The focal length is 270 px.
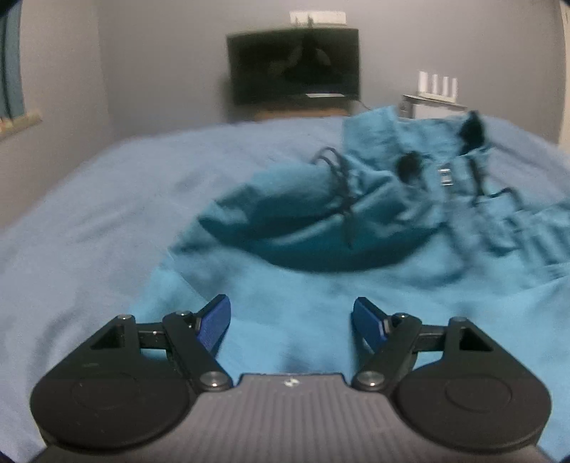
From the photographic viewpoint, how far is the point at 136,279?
23.7cm

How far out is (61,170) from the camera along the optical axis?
4.304 ft

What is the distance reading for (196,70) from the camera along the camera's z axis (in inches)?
59.48

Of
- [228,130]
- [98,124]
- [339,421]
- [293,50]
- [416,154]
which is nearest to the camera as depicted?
[339,421]

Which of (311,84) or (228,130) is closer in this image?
(228,130)

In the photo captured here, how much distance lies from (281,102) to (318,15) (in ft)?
2.26

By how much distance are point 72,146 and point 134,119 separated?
56.0 centimetres

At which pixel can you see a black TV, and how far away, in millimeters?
(294, 66), 1342 millimeters

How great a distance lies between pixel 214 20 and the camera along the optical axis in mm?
1298

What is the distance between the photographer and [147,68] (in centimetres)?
148.4

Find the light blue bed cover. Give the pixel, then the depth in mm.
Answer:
(89, 214), 380 mm

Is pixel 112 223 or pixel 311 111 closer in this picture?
pixel 112 223

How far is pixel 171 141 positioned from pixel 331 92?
3.727 ft

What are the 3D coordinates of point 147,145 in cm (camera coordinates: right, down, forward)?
(-42.9, -29.2, 71.0)

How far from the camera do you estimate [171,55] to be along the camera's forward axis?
1438 mm

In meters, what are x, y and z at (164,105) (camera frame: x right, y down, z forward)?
(-0.908, -1.008, 1.655)

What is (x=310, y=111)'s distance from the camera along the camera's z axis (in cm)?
145.6

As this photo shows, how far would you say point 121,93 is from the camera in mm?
1589

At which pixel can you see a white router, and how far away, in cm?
[434, 91], 141.0 cm

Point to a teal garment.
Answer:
(321, 228)

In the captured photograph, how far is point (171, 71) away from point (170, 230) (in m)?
1.83
